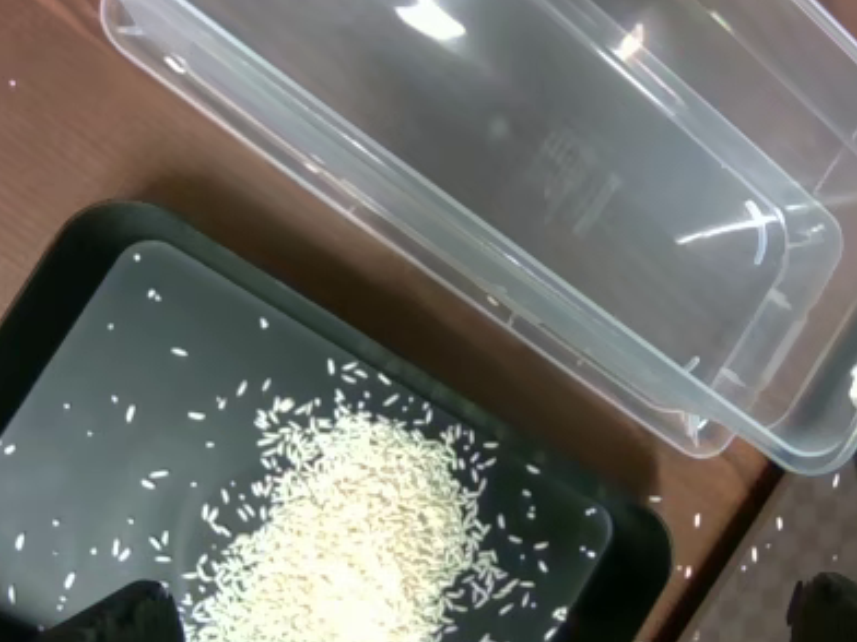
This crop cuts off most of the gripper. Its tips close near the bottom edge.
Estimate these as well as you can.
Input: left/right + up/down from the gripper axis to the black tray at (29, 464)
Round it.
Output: 17cm to the left, then 8cm down
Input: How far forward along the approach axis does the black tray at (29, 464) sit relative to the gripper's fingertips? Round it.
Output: 16cm
